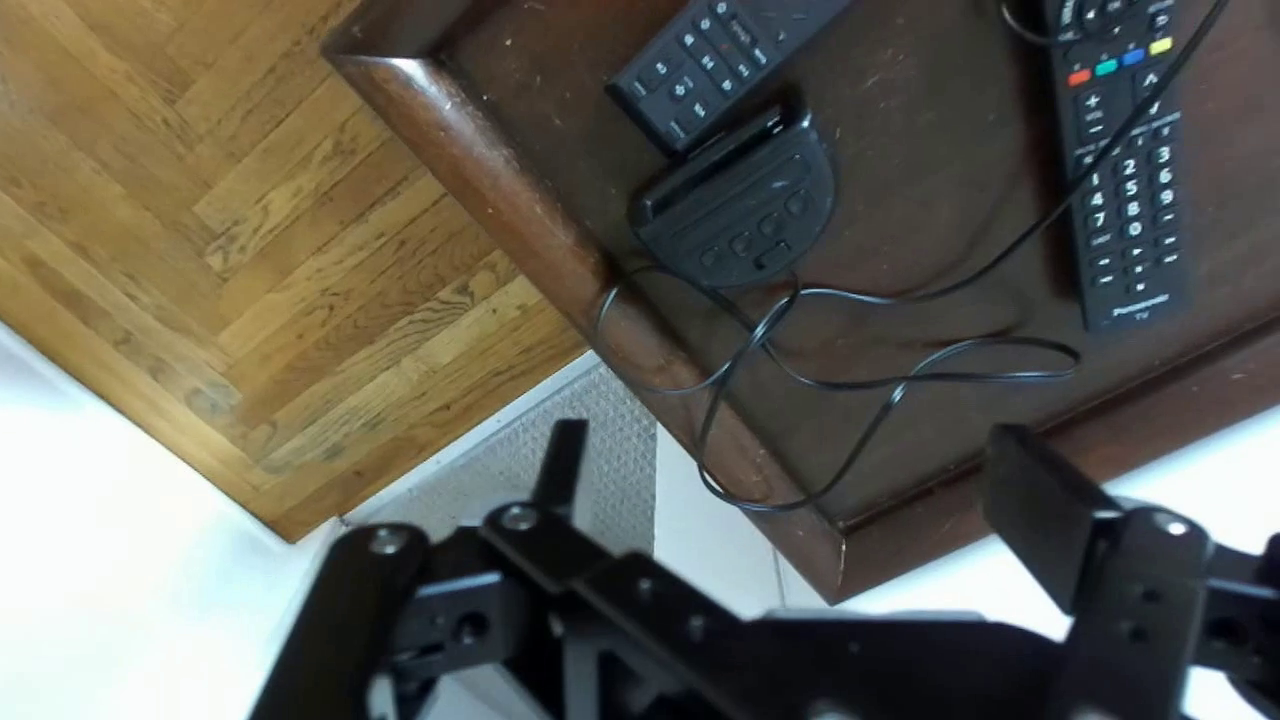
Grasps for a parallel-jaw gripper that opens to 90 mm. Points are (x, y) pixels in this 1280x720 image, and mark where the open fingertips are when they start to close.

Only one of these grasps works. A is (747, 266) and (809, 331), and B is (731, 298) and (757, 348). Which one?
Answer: B

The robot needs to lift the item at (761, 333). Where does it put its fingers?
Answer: [[719, 286], [786, 353]]

